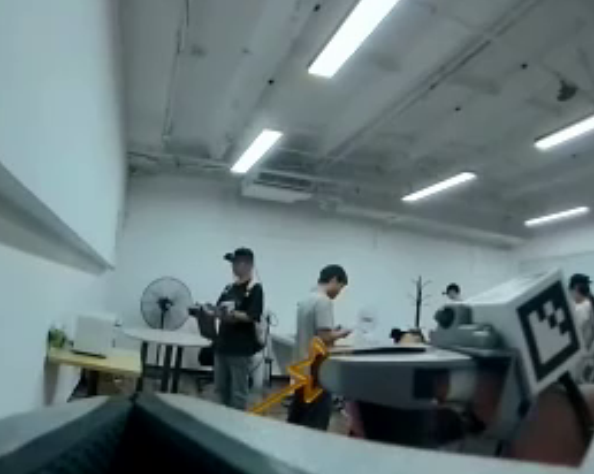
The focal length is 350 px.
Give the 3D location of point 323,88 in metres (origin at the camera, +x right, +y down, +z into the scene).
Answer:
(0.329, -1.462, 3.522)

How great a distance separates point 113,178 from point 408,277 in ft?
16.385

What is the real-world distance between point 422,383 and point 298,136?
445.8 centimetres

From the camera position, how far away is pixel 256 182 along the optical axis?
4.834m

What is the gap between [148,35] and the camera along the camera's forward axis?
2.271 meters

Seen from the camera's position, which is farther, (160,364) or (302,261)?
(302,261)

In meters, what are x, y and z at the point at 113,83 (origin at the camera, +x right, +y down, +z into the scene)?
(-1.206, -1.121, 2.098)

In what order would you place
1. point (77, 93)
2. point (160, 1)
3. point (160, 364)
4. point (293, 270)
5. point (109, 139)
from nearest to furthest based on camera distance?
point (77, 93), point (160, 1), point (109, 139), point (160, 364), point (293, 270)

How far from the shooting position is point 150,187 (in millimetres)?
4596

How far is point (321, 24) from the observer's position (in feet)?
8.627

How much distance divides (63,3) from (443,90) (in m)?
3.724

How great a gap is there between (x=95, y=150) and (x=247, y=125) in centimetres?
249.8

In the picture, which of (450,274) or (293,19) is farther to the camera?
(450,274)

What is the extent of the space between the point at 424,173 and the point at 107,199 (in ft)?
15.872

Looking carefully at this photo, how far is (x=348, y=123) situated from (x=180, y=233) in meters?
2.600

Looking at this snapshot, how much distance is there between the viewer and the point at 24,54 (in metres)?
0.594

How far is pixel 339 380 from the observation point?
23.8 centimetres

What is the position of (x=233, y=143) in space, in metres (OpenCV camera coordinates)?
(-0.766, -1.218, 4.471)

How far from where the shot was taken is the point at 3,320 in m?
0.967

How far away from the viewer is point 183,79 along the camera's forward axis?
3.058m

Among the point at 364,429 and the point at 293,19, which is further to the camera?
the point at 293,19

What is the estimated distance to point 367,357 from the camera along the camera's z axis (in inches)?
9.94

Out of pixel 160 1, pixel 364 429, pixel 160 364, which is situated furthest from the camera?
pixel 160 364
